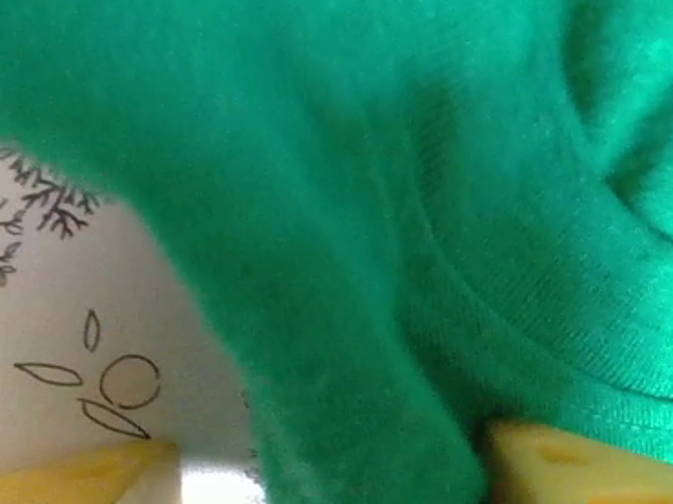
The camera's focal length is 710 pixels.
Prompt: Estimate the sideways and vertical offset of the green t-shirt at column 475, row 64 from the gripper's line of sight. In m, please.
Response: 0.018 to the right and 0.048 up

